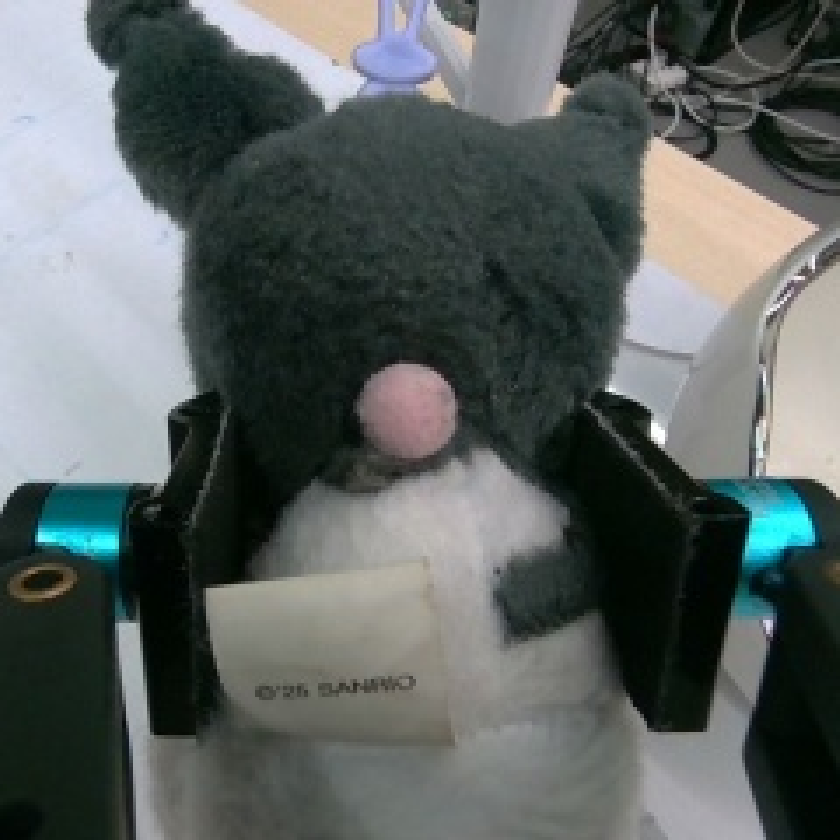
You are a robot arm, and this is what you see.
### Considering only the vertical axis of the image, is the plush toy down or up from the sewn paper label?
up

### Is the sewn paper label too wide to fit in the gripper, which opens to 0.032 m?
no

